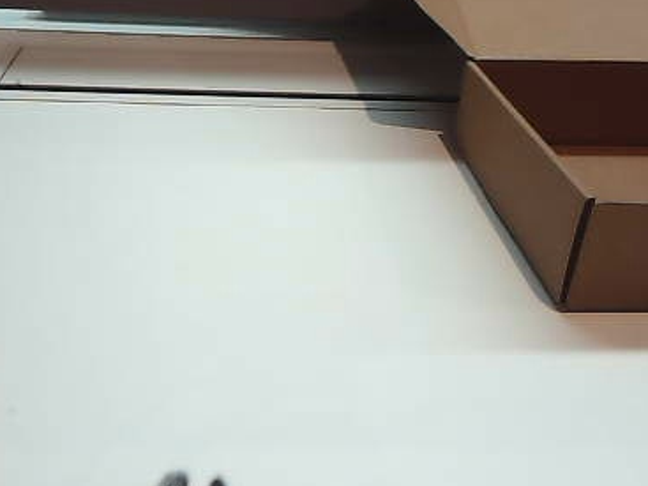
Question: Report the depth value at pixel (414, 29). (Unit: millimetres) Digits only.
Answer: 725

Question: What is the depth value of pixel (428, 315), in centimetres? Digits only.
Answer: 39.1

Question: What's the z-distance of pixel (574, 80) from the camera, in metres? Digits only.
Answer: 0.540

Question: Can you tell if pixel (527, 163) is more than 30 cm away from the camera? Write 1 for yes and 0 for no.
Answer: 1

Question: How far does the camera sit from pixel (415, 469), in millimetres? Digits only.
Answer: 311

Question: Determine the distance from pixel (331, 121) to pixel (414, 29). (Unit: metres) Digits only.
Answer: 0.203

